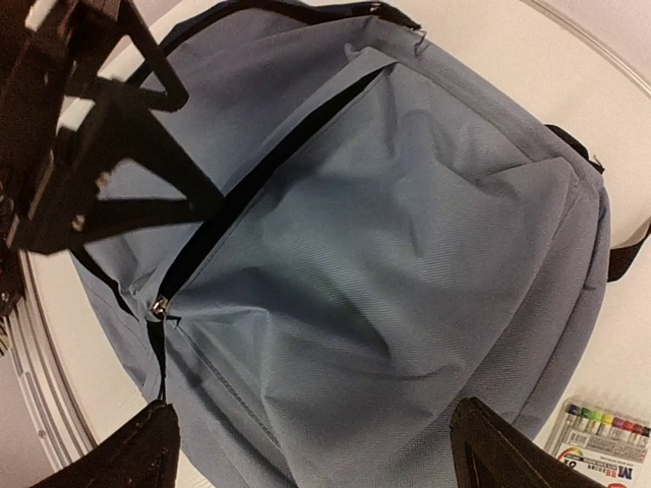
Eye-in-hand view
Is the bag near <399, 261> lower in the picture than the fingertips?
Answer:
no
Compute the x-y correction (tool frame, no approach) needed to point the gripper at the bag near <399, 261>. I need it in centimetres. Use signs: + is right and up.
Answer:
[4.0, 0.1]
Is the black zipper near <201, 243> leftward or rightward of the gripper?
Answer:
left
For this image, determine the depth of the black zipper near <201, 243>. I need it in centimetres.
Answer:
19.9
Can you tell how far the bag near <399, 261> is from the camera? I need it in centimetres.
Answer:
17.7
